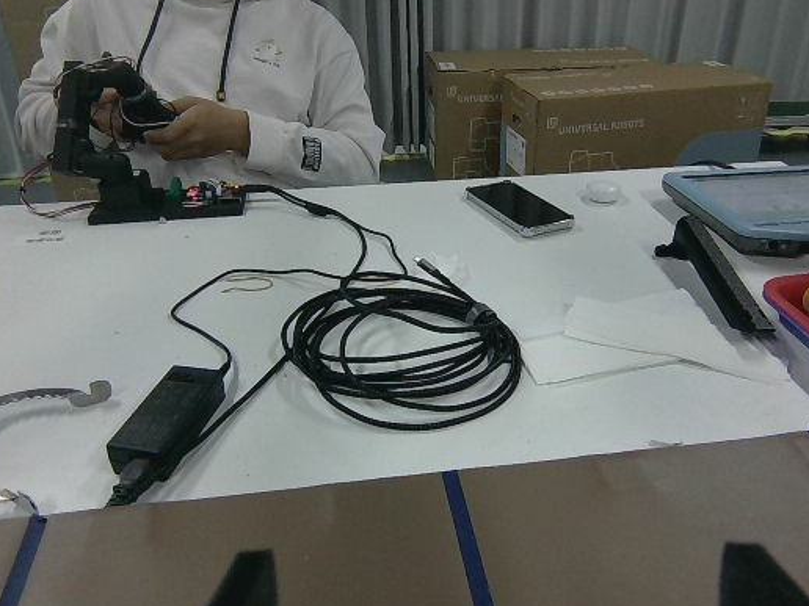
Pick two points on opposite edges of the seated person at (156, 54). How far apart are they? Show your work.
Physical span ≈ 55.3 cm
Endpoints: (42, 53), (358, 57)
Apparent span = √((358 - 42)² + (57 - 53)²) = 316 px
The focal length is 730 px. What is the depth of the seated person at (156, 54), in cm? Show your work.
Depth = focal length × physical span / apparent span = 730 × 55.3 / 316 = 127.8 cm
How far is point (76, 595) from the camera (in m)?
0.371
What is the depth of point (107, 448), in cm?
53.8
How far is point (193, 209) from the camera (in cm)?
96.8
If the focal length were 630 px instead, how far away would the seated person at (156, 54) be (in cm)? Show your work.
Depth = focal length × physical span / apparent span = 630 × 55.3 / 316 = 110.2 cm
